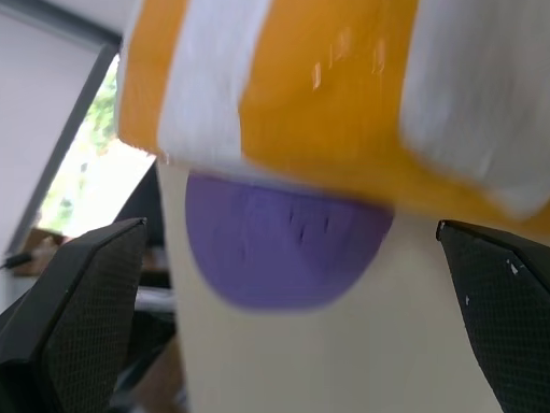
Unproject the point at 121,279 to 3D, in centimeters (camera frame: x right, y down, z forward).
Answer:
(-3.1, 1.5, 8.4)

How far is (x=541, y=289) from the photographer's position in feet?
0.226

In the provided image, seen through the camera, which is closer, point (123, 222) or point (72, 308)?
point (72, 308)

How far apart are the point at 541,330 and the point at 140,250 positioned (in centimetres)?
7.8

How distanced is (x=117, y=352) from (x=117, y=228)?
0.025 metres

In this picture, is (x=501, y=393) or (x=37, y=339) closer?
(x=37, y=339)

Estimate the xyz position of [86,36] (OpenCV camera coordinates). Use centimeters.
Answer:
(-38.5, -35.0, 84.2)

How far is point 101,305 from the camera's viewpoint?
0.241 feet

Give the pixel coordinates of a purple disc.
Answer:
[281, 242]

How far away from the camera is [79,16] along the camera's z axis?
818 millimetres

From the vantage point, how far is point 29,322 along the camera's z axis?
0.059m

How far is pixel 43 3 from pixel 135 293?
0.909m

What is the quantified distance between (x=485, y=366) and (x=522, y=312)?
17mm

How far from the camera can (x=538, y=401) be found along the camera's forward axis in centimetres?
6.9

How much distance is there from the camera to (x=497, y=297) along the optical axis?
8.0 cm

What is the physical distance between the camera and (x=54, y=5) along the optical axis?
0.795 metres

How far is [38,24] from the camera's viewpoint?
31.72 inches
